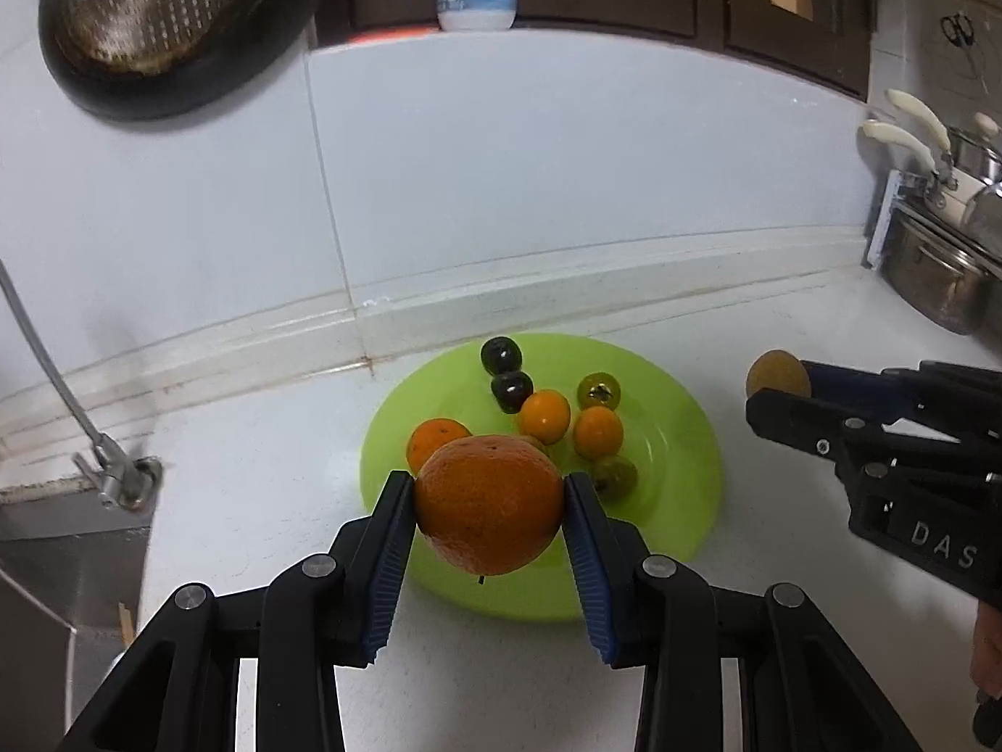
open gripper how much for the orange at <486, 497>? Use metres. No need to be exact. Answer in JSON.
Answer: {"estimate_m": 0.04}
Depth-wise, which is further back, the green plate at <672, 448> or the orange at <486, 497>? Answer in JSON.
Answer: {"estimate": "green plate"}
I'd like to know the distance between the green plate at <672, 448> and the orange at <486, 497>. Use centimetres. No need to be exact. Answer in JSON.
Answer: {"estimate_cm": 20}
